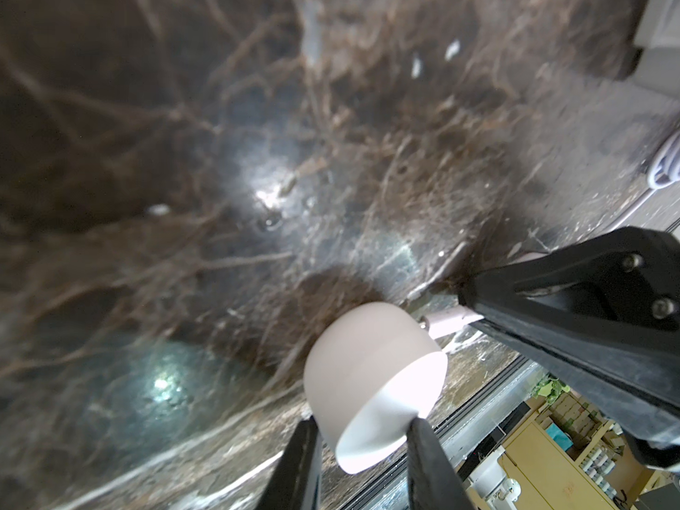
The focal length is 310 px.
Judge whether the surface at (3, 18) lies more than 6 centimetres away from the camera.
No.
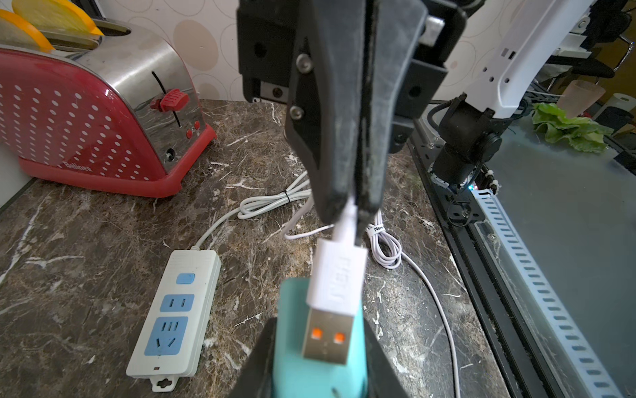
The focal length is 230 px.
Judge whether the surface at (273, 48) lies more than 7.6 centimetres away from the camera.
Yes.
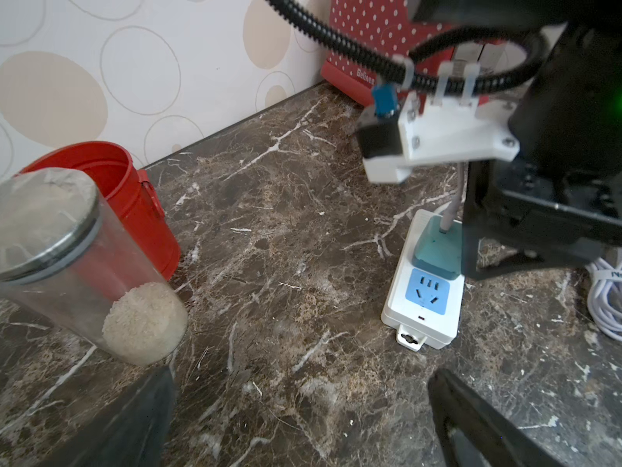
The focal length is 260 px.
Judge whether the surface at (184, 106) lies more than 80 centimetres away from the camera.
No.
